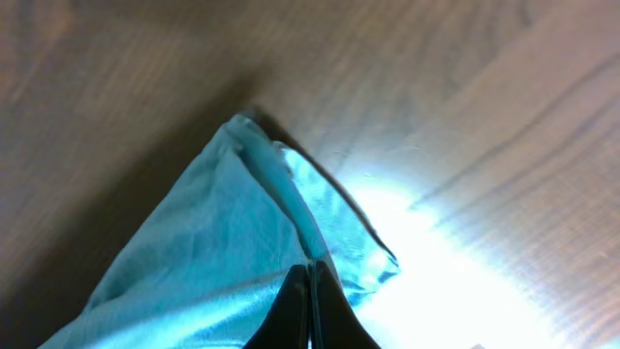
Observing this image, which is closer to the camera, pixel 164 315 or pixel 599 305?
pixel 164 315

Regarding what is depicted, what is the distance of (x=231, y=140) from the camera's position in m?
0.188

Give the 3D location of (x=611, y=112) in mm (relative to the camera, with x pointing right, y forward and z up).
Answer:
(191, 196, 38)

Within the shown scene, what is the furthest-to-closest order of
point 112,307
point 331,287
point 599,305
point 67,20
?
point 599,305 > point 112,307 > point 67,20 > point 331,287

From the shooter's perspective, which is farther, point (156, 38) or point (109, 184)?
point (109, 184)

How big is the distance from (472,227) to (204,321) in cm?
19.1

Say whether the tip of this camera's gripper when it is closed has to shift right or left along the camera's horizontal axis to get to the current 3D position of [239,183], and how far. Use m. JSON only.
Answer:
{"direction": "left", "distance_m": 0.040}

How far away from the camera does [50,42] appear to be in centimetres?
16.8

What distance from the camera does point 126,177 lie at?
0.646ft

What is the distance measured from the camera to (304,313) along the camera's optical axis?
2.63 inches

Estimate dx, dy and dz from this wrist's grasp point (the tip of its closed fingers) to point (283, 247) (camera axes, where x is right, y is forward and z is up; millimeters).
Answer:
(-14, 91, -9)

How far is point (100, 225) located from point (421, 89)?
22.3 centimetres

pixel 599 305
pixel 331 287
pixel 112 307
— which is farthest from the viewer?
pixel 599 305

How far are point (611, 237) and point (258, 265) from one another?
0.257m

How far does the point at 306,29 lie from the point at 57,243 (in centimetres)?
21.5

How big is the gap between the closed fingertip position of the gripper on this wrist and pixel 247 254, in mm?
104

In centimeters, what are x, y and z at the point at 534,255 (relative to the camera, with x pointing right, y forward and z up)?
(16.9, 23.2, -6.1)

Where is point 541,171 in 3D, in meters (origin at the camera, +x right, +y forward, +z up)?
(0.156, 0.208, 0.001)

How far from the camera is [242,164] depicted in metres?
0.189

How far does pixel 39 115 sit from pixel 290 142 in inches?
5.77

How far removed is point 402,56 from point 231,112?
104mm

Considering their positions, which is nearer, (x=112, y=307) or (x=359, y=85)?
(x=359, y=85)

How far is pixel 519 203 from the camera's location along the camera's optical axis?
216 millimetres

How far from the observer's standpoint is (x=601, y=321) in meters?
0.259

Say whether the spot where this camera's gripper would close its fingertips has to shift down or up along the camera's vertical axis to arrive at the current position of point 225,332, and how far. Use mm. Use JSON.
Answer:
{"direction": "down", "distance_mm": 66}

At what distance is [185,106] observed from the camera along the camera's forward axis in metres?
0.183

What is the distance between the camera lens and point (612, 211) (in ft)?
0.727
